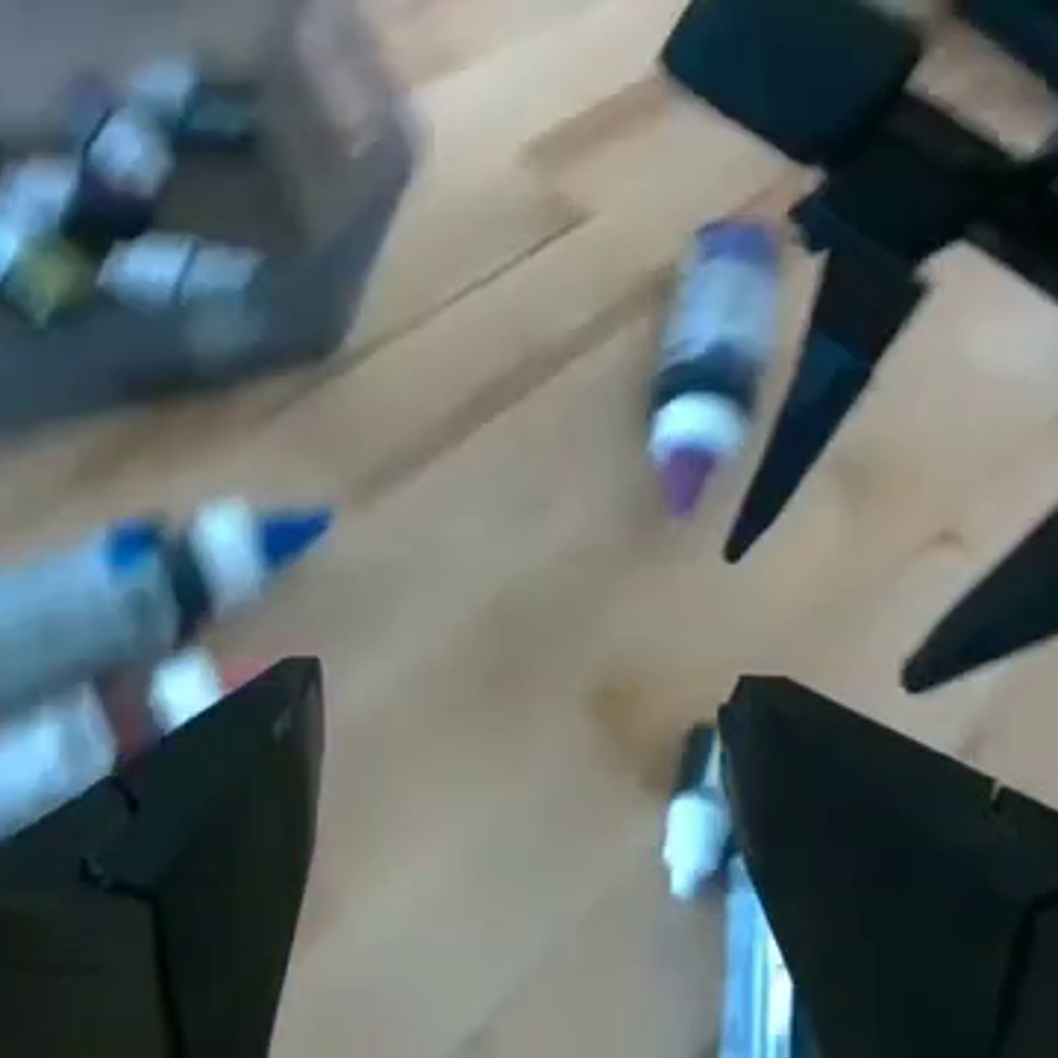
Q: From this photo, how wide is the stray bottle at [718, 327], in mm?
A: 34 millimeters
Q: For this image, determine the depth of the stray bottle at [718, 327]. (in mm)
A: 318 millimeters
